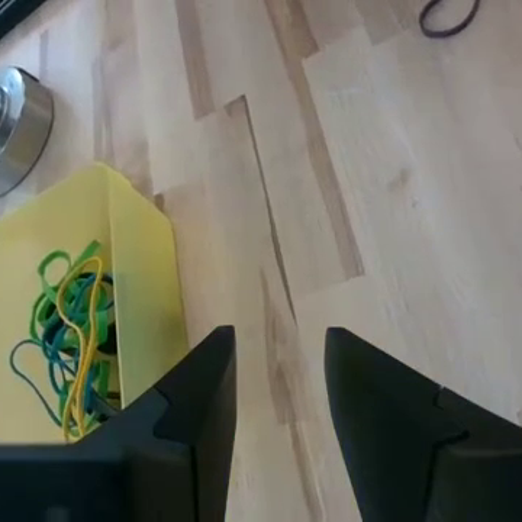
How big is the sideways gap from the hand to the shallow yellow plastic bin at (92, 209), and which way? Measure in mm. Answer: Close to 111 millimetres left.
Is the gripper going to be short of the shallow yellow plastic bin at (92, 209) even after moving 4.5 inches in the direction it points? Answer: yes
